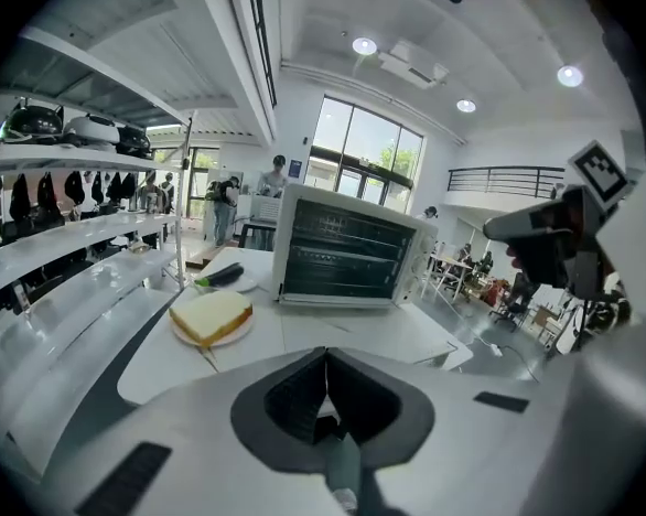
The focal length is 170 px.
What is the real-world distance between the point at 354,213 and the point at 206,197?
4161 millimetres

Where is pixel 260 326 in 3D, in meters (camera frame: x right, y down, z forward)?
(-0.118, 0.130, 0.289)

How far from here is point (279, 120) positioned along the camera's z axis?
3653 millimetres

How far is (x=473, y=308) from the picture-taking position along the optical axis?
262.4 centimetres

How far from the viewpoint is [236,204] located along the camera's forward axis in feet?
12.164

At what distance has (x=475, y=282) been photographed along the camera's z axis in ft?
9.023

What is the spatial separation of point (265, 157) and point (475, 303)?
248.02 inches

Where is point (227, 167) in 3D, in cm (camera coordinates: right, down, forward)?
(-256.0, -247.4, 381.4)

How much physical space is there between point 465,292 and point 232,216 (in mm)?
5631

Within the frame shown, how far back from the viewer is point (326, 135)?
4.140 m

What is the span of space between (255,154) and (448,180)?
615.4cm

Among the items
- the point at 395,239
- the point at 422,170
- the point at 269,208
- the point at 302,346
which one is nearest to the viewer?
the point at 302,346

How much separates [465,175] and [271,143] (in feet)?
19.309

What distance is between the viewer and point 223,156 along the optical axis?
370.7 cm

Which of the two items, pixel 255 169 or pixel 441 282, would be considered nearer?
pixel 441 282

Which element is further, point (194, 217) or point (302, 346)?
point (194, 217)

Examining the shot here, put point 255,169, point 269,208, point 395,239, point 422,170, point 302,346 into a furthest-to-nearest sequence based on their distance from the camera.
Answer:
point 422,170
point 255,169
point 269,208
point 395,239
point 302,346

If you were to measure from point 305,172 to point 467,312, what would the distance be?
490.4cm

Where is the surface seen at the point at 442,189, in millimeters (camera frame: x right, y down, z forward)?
(4069, -2387, 4733)

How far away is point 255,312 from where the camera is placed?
32.6 centimetres

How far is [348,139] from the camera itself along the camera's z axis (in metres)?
4.271

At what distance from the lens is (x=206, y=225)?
146.00 inches

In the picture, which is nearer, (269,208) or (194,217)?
(269,208)
